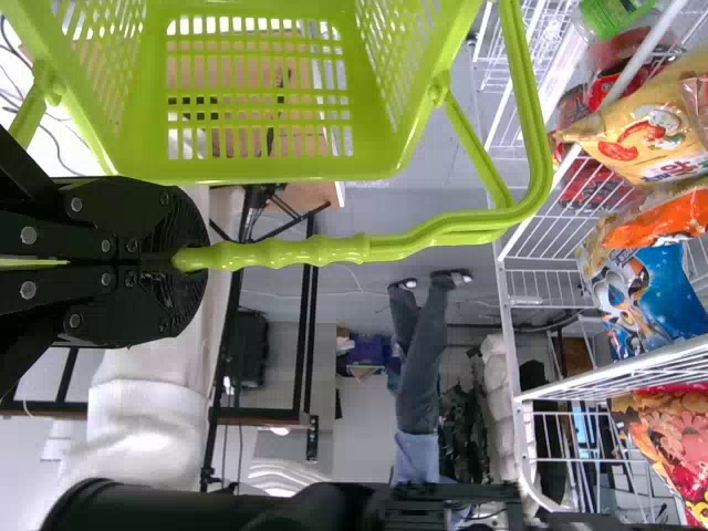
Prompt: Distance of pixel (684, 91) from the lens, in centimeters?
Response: 36.5

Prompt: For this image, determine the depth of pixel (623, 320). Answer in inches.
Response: 28.5

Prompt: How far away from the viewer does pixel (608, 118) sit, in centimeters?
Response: 44.3

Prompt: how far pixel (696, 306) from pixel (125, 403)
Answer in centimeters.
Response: 118.5

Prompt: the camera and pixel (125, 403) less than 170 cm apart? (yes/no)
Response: yes

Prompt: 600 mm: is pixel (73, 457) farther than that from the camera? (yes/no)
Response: yes

